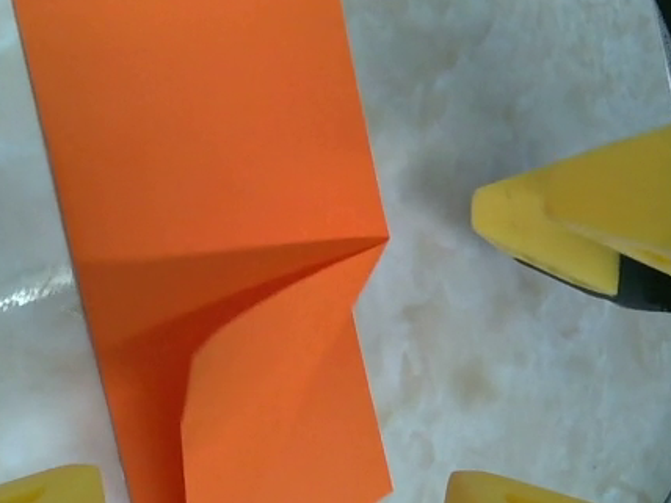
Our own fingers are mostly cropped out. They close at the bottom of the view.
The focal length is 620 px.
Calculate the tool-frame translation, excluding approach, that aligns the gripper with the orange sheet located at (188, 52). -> 26mm to the left, 50mm up
